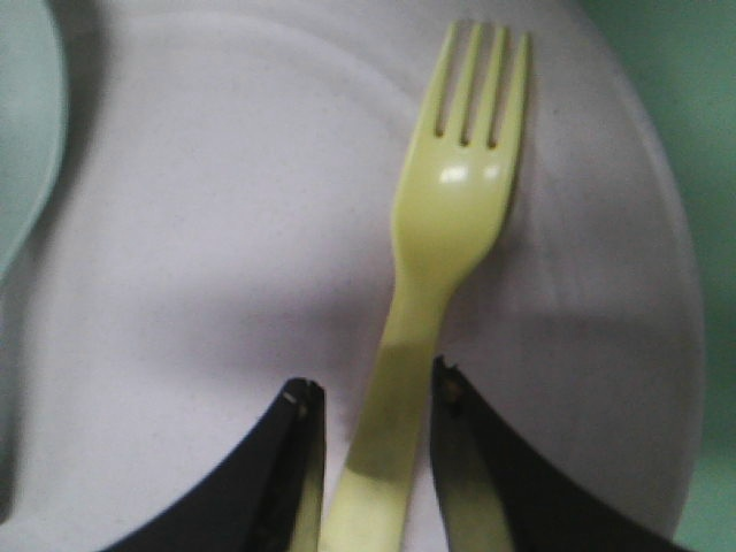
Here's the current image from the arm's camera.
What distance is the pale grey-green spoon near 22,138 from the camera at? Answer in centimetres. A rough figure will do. around 13 centimeters
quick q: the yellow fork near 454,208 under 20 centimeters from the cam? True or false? true
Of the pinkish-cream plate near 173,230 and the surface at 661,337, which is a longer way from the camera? the pinkish-cream plate near 173,230
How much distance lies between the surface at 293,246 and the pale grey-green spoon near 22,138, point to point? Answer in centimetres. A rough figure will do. around 7 centimeters
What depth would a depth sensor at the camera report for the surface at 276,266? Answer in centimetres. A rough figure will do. around 14 centimeters
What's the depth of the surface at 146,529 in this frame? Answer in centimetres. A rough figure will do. around 7 centimeters
